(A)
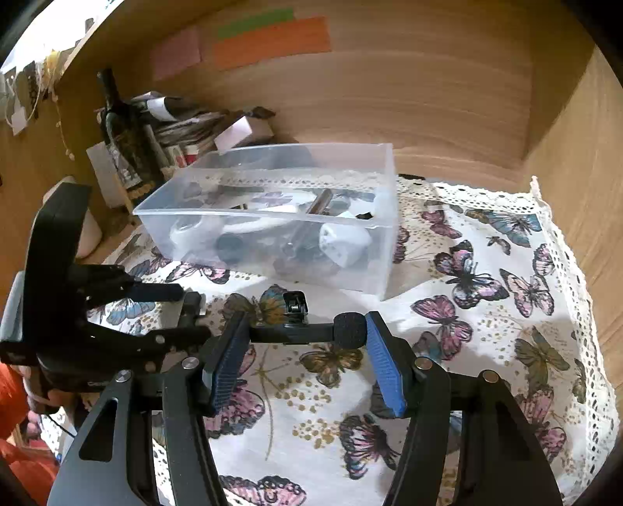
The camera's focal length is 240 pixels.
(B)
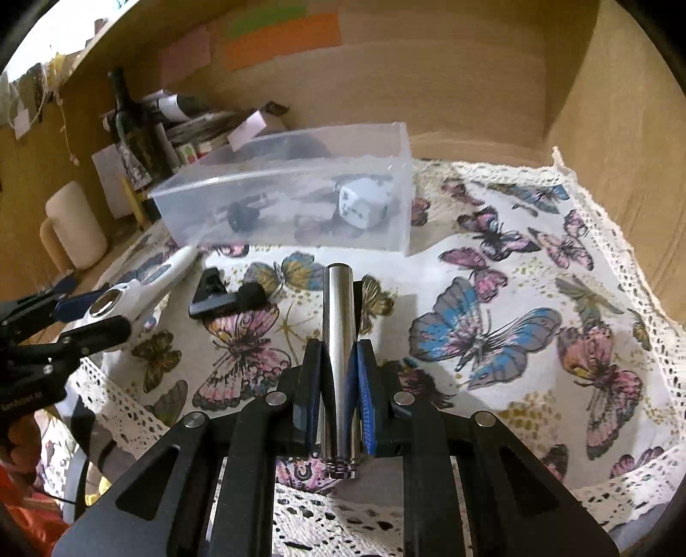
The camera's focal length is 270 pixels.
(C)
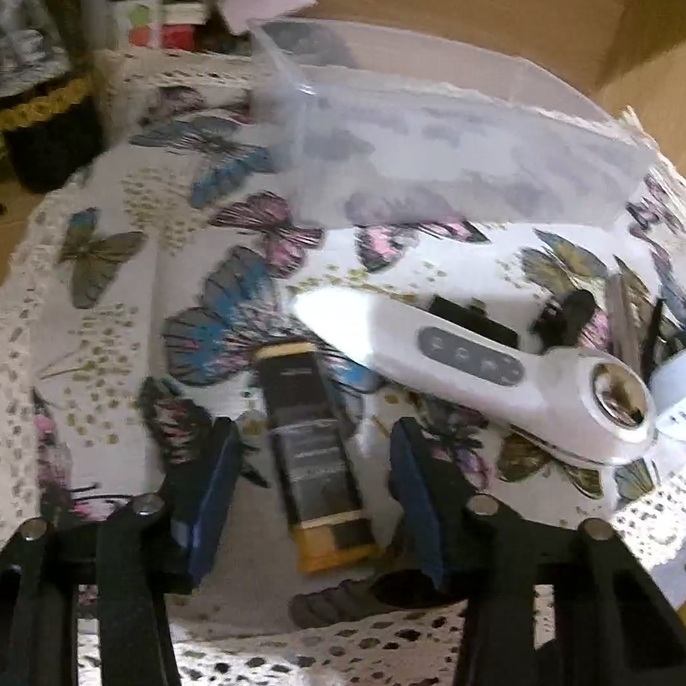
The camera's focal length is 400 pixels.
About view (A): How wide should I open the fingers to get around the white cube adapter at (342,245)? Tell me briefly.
I'd estimate 3.3 cm.

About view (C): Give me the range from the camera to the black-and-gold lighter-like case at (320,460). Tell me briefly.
11.8 cm.

